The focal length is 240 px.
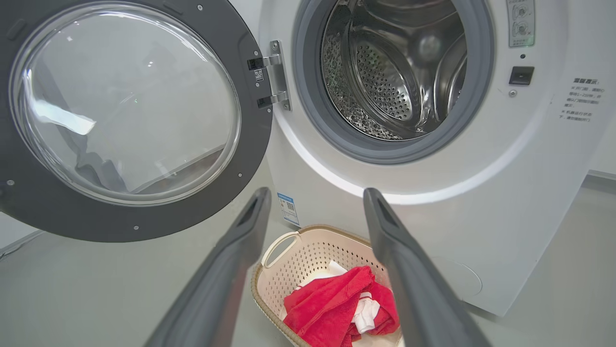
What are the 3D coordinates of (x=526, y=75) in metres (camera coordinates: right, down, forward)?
(0.258, -0.136, 0.264)

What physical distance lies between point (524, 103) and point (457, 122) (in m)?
0.076

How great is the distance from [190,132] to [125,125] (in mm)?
85

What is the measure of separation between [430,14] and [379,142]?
370mm

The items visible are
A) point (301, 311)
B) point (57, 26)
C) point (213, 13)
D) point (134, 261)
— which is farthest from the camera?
point (134, 261)

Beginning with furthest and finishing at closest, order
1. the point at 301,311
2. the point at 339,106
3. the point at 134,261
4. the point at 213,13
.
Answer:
the point at 134,261 → the point at 339,106 → the point at 301,311 → the point at 213,13

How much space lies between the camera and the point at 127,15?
0.291 meters

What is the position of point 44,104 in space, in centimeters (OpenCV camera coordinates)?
(-32.2, -10.6, 27.0)

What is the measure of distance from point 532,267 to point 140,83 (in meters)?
0.650

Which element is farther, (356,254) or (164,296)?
(164,296)

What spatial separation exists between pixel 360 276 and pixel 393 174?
0.207 metres

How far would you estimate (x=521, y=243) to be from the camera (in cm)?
35.0

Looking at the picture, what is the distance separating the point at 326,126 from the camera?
0.481 m

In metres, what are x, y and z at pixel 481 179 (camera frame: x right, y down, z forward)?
(0.256, -0.018, 0.339)

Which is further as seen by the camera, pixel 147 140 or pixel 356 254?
pixel 356 254

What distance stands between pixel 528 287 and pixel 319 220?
50.1 centimetres

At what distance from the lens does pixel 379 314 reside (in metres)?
0.448

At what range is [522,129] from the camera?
0.290 m

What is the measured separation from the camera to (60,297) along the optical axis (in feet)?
2.068

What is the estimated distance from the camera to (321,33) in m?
0.430

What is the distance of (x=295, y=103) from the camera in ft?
1.601

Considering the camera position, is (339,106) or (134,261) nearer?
(339,106)

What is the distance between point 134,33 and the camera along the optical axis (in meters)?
0.300
